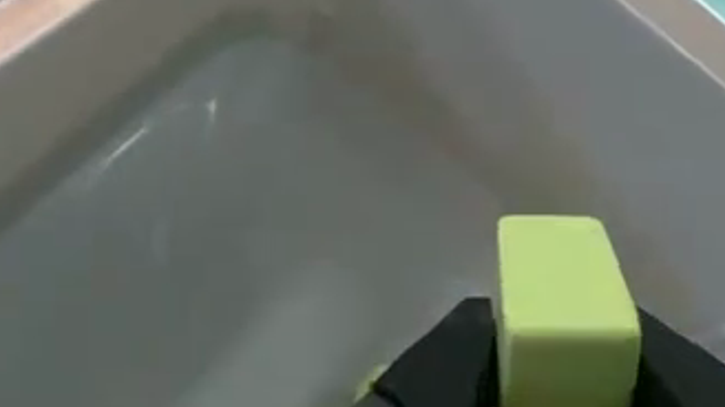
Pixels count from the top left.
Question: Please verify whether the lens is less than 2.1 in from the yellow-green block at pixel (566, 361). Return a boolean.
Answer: false

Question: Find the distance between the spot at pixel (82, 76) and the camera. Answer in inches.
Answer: 6.6

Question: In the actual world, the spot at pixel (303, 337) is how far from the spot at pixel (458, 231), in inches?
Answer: 2.1

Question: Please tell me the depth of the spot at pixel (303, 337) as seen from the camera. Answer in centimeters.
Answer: 18.3

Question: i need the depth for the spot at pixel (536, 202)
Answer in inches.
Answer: 8.3

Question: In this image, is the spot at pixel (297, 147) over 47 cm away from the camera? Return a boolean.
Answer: false

